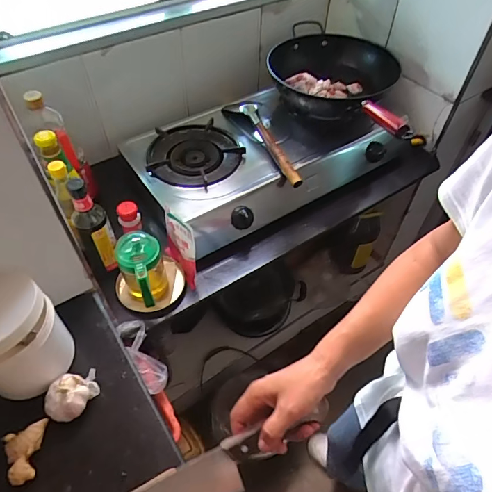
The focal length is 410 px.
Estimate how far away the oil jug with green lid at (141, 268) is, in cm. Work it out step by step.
Edge pixels: (133, 231), (150, 307)
True size ≈ 15.5 cm
Apparent size = √((150 − 133)² + (307 − 231)²) = 78 px
Depth = focal length × true size ÷ apparent size = 410 × 15.5 ÷ 78 = 81.5 cm
